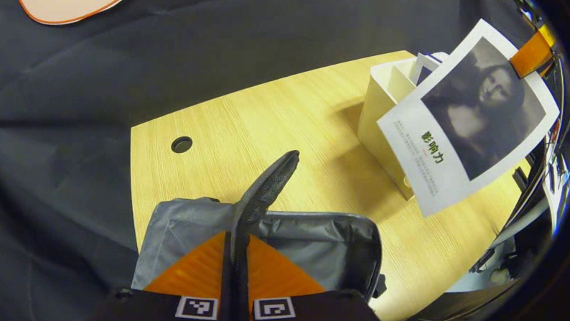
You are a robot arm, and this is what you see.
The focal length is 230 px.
Query: Determine whether pixel (x=91, y=81) or pixel (x=113, y=243) is closer to the camera.
Result: pixel (x=91, y=81)
Query: How far away from the viewer does pixel (x=124, y=121) sit (centimeters)? A rough figure will do.
Result: 53 cm
Query: Distance of pixel (x=356, y=179) from the lens (centimeters)? A rough figure will do.
Result: 50 cm
Query: Compute the norm of the vector from pixel (x=113, y=243) to pixel (x=124, y=121). Give it in centimeters. A rough figure will do.
Result: 64 cm
Query: Which one is less deep in the scene, pixel (x=118, y=57) or pixel (x=201, y=87)?
Result: pixel (x=118, y=57)
Query: Depth to pixel (x=225, y=207), please. Give it in centimeters. A rough figure will do.
Result: 41 cm
Query: How far are pixel (x=91, y=81) and pixel (x=201, y=87) from each other (centimeters)? A rough figure will do.
Result: 30 cm
Query: Compute the norm of the vector from pixel (x=356, y=179) to pixel (x=118, y=57). Give it in centimeters. A rough figure will do.
Result: 62 cm
